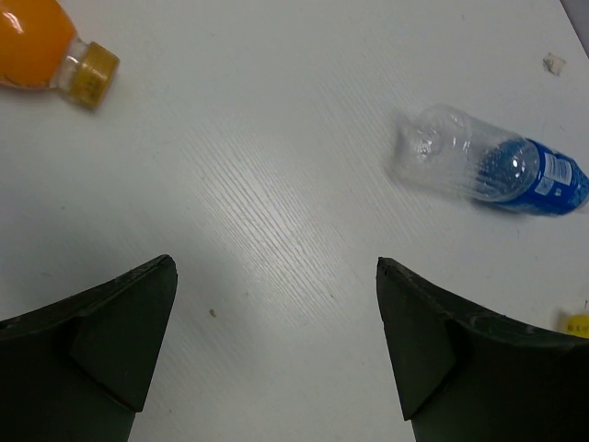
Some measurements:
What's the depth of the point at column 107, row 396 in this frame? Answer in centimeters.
Around 9.5 centimeters.
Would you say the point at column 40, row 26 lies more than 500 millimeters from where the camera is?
No.
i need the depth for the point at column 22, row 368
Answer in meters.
Around 0.066 meters.
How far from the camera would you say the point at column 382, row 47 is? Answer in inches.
Around 13.0 inches.
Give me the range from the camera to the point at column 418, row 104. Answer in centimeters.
Around 34.0 centimeters.
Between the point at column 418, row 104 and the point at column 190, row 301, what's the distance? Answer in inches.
Around 10.6 inches.
